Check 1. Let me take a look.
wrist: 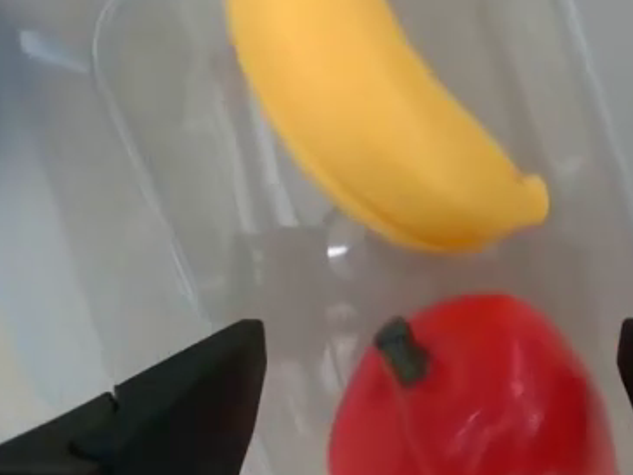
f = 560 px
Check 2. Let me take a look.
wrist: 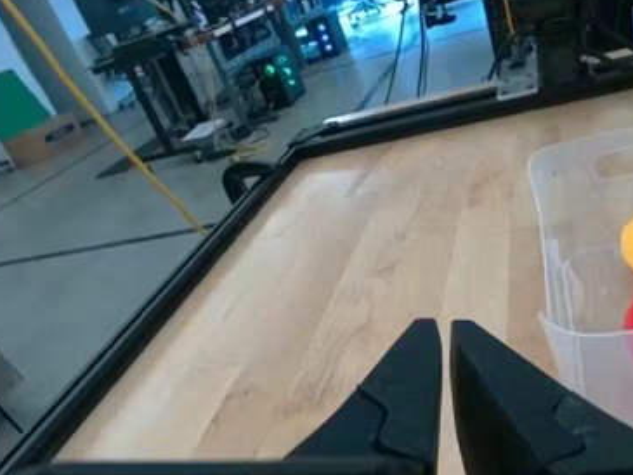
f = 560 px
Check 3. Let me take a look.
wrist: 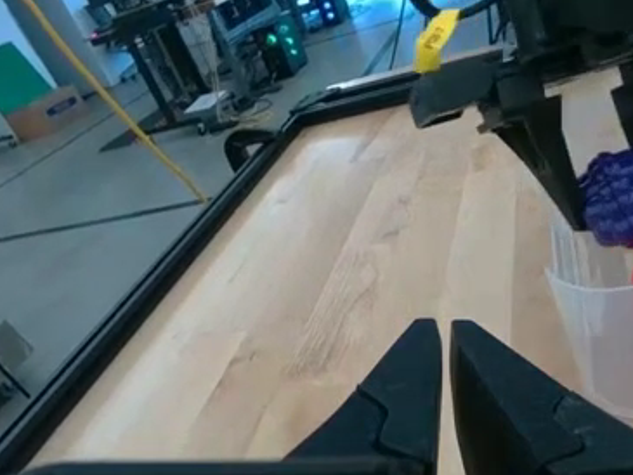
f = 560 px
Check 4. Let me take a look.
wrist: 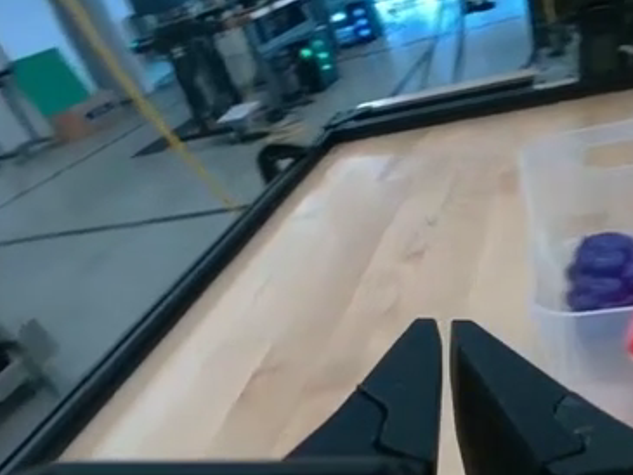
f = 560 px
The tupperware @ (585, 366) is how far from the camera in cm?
21.9 cm
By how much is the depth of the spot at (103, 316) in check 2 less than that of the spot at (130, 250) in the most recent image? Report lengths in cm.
52.1 cm
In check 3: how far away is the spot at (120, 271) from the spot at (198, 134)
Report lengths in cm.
167.0 cm
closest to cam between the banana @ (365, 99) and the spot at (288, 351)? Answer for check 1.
The banana @ (365, 99)
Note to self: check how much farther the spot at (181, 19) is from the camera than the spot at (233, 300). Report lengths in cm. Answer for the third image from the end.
331.7 cm
